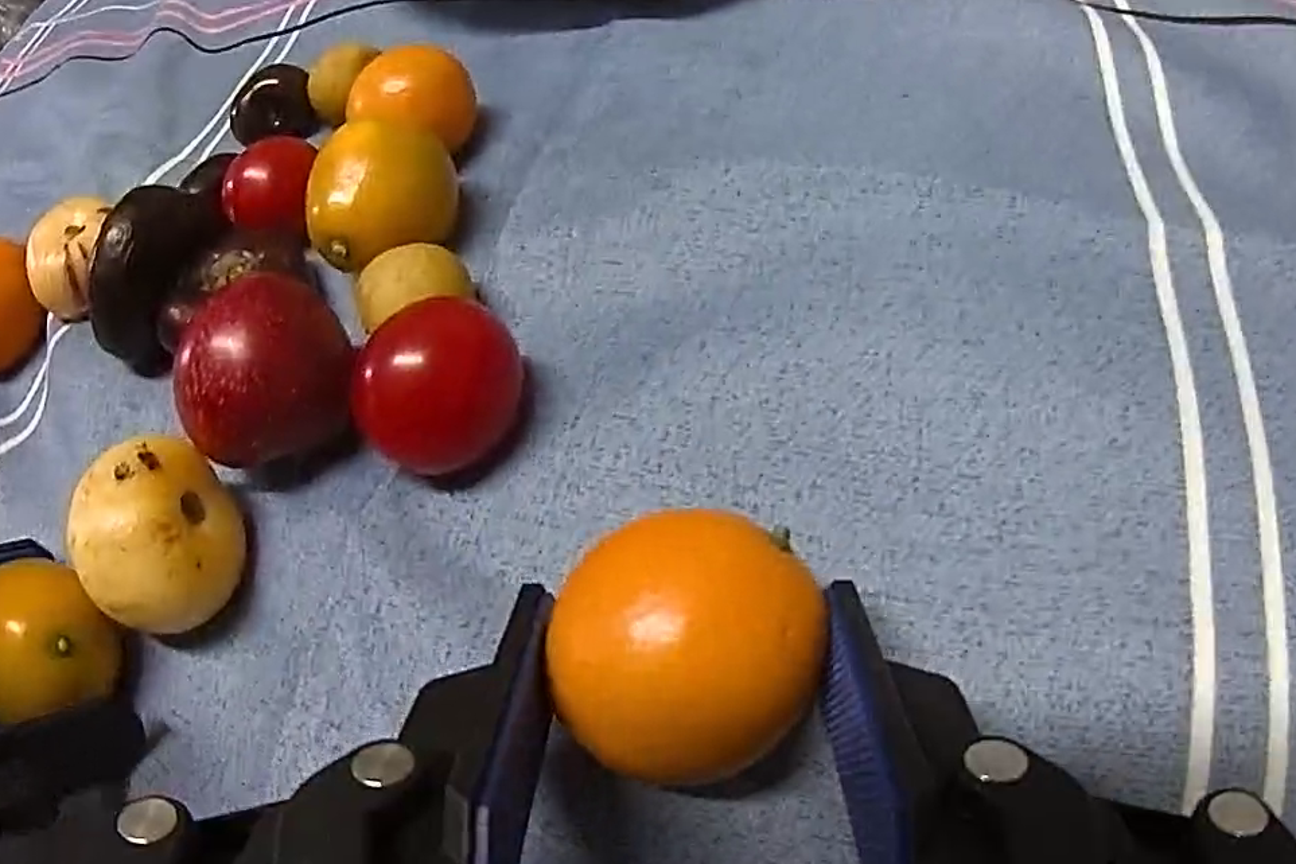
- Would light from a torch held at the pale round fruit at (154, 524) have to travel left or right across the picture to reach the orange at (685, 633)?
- Right
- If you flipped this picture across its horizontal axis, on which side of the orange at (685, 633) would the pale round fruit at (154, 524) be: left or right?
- Left
